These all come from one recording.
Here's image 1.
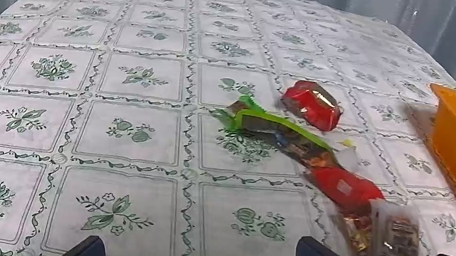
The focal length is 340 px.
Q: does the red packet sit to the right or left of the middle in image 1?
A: right
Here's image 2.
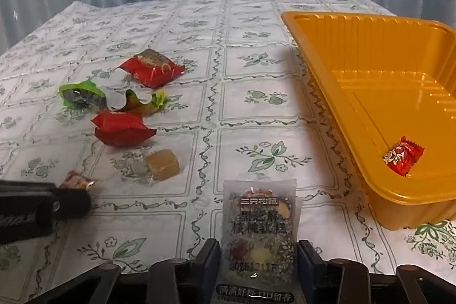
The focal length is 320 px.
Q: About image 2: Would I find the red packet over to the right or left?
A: right
